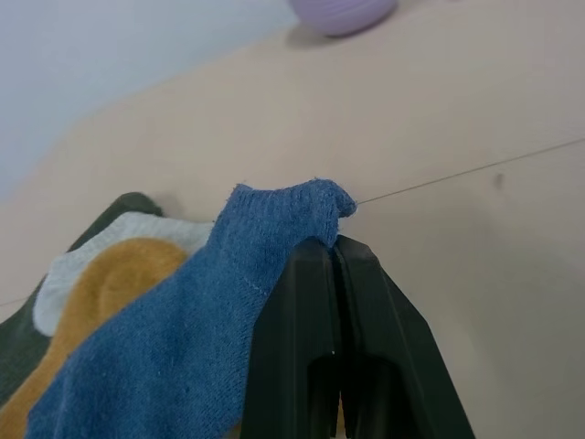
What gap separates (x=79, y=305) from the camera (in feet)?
0.525

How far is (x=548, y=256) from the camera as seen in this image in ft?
0.400

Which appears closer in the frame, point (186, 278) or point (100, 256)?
point (186, 278)

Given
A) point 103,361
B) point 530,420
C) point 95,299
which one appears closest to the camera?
point 530,420

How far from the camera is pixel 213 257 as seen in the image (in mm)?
128

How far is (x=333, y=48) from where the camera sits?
322mm

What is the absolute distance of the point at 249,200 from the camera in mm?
127

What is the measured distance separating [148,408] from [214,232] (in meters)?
0.061

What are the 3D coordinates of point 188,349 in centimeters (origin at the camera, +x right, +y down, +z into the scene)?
(-3.3, 4.2, 11.6)

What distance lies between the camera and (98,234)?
0.677 ft

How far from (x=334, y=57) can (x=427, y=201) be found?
20.1 cm

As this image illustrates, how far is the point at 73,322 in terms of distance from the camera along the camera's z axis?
155mm

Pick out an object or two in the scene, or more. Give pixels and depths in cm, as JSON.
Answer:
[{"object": "blue sock", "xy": [182, 320], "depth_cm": 12.2}]

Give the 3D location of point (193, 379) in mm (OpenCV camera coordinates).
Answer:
(-30, 49, 110)

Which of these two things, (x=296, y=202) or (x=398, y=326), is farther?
(x=296, y=202)

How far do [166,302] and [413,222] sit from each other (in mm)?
104

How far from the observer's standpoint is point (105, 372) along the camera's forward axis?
0.120 meters

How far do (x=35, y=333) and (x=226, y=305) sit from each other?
0.142 metres
